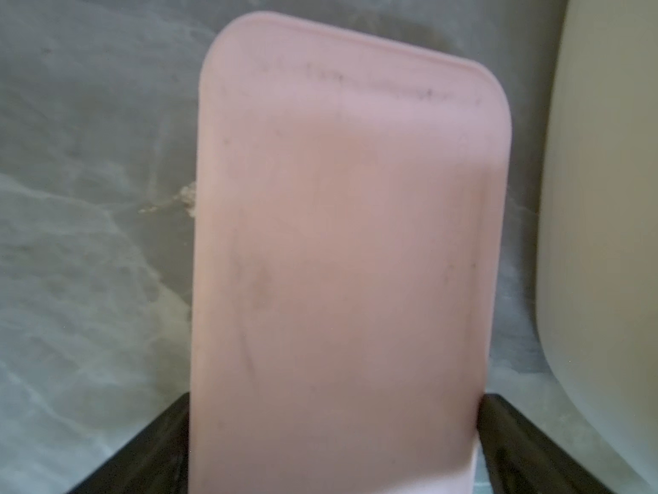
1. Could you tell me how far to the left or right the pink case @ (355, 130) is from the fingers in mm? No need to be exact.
Right: 5 mm
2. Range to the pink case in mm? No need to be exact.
About 78 mm
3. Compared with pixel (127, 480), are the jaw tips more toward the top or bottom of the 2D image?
Top
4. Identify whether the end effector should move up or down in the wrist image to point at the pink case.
Up
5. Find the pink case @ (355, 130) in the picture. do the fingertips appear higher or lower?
Lower
